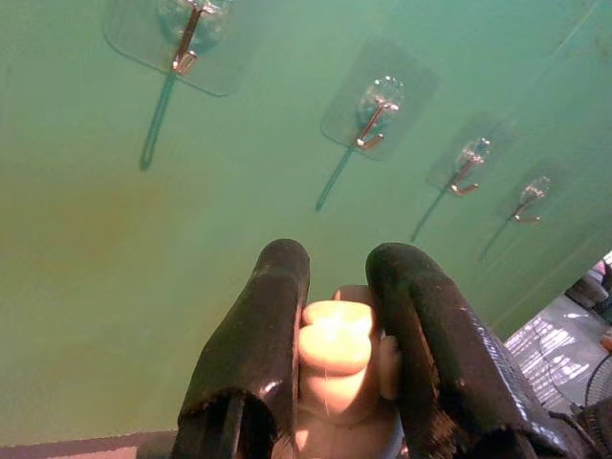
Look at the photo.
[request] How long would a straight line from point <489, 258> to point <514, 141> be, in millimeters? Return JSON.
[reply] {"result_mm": 134}
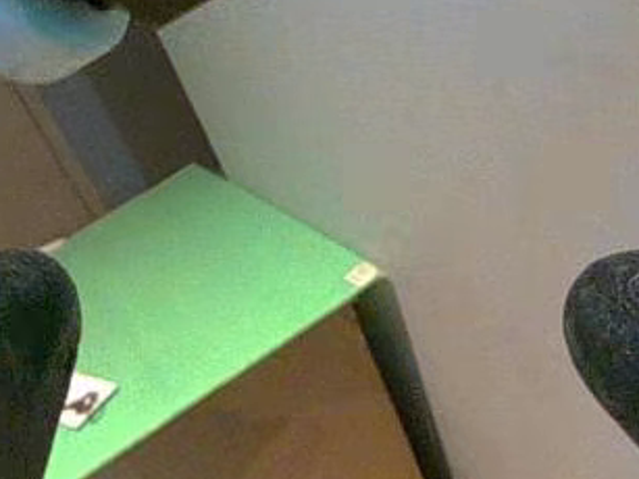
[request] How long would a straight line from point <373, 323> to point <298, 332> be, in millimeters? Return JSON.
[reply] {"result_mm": 134}
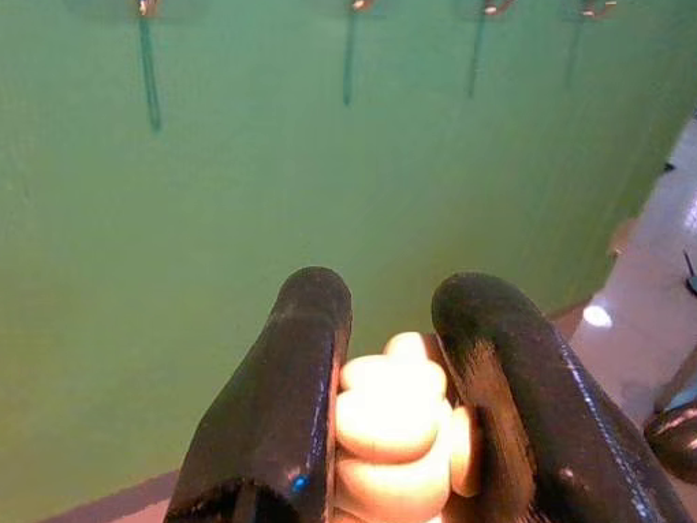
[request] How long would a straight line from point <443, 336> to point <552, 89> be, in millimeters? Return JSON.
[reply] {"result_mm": 358}
